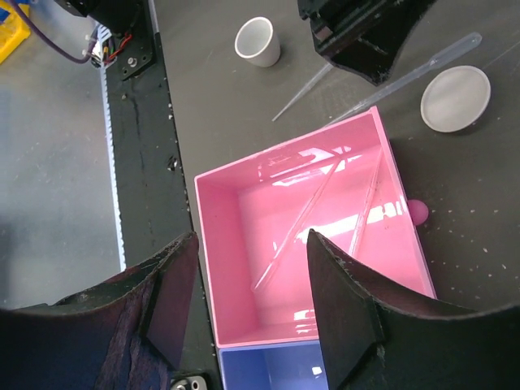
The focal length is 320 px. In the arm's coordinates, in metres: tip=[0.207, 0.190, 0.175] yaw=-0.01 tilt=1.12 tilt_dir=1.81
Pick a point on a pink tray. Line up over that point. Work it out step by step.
Pink tray: pixel (329, 180)
Going straight down, the gripper lands at: (335, 249)
Gap right in the image ≈ -0.003 m
Gap up in the image ≈ 0.065 m
Image right, in the arm's axes = (cos(yaw), sin(yaw)) = (cos(-0.01), sin(-0.01)) = (1.000, -0.010)
Image up, in the arm's axes = (-sin(yaw), cos(yaw)) = (0.010, 1.000)
Move = gap right * image right + gap up * image up = -0.003 * (1.000, -0.010) + 0.065 * (0.010, 1.000) = (-0.002, 0.065) m
Goal = tip + move = (0.207, 0.190) + (-0.002, 0.065) = (0.205, 0.255) m
Length of the move = sqrt((-0.002)^2 + 0.065^2) = 0.065 m
Lined up to begin with (within 0.02 m)? 0.065 >= 0.02, so no
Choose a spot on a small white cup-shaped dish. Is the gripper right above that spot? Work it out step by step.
Small white cup-shaped dish: pixel (257, 44)
Going straight down, the gripper lands at: (335, 249)
Gap right in the image ≈ -0.073 m
Gap up in the image ≈ 0.224 m
Image right, in the arm's axes = (cos(yaw), sin(yaw)) = (cos(-0.01), sin(-0.01)) = (1.000, -0.010)
Image up, in the arm's axes = (-sin(yaw), cos(yaw)) = (0.010, 1.000)
Move = gap right * image right + gap up * image up = -0.073 * (1.000, -0.010) + 0.224 * (0.010, 1.000) = (-0.071, 0.225) m
Goal = tip + move = (0.207, 0.190) + (-0.071, 0.225) = (0.136, 0.415) m
Length of the move = sqrt((-0.071)^2 + 0.225^2) = 0.236 m
Lined up (within 0.02 m)? 0.236 >= 0.02, so no
